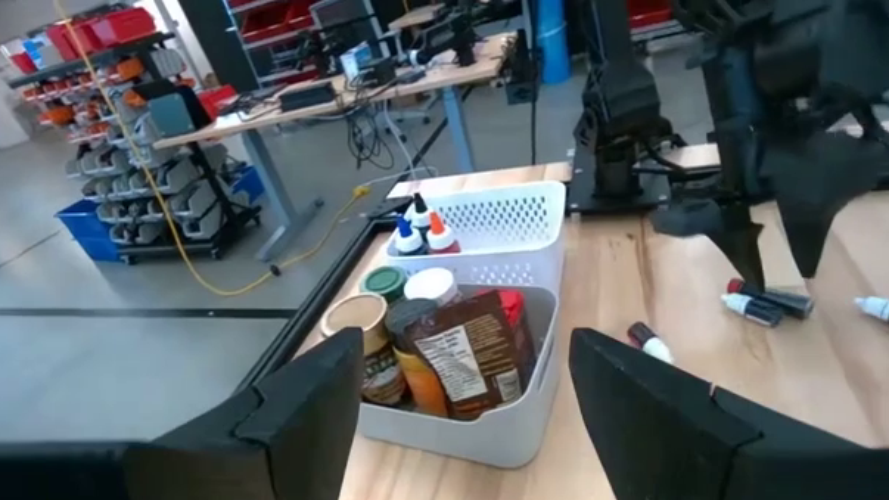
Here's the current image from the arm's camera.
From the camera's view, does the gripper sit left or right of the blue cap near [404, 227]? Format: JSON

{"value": "right"}

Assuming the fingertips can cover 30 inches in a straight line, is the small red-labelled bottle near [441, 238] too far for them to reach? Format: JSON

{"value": false}

